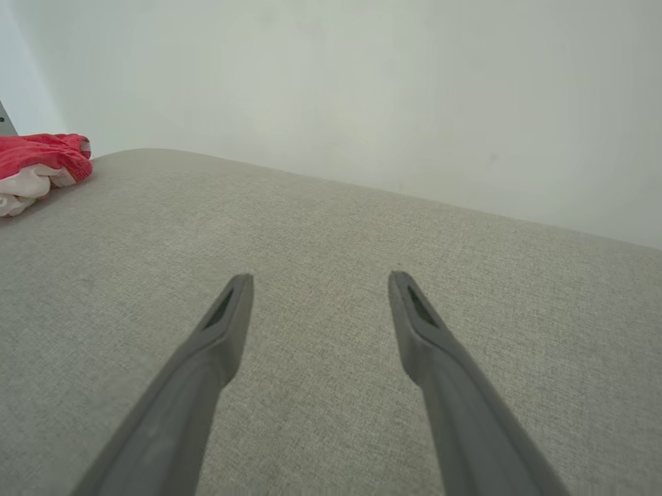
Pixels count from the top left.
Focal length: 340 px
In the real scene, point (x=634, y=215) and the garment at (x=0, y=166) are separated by 27.9 in, point to point.
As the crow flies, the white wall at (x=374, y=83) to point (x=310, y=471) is 18.9 in.
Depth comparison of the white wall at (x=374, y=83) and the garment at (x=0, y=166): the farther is the white wall.
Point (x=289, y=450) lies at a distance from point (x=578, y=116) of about 18.3 in.
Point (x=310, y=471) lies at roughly 5.5 in from the camera.
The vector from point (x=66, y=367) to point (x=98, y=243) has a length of 5.0 in.
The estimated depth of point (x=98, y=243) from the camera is 11.0 in.
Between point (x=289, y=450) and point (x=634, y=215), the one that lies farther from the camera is point (x=634, y=215).
